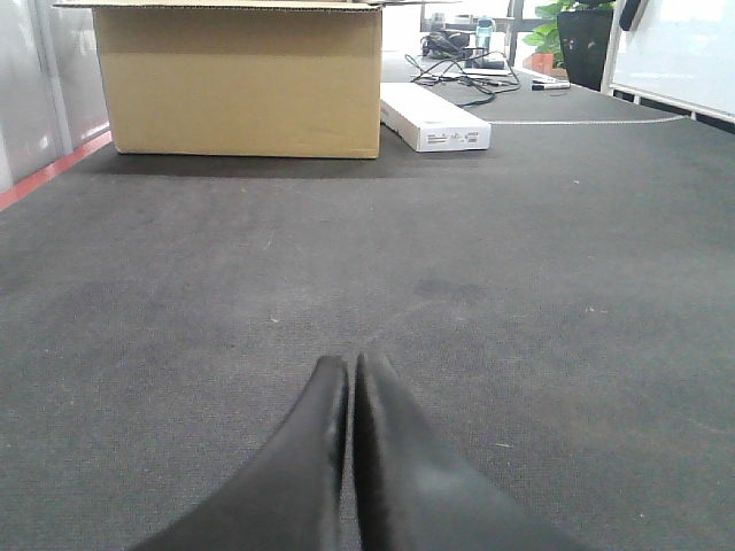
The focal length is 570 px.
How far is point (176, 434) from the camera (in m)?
0.354
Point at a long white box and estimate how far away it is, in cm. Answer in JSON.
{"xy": [430, 123], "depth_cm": 105.0}
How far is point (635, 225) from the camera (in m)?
0.699
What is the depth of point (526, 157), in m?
1.002
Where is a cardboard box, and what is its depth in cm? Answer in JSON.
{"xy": [208, 77], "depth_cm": 91.8}
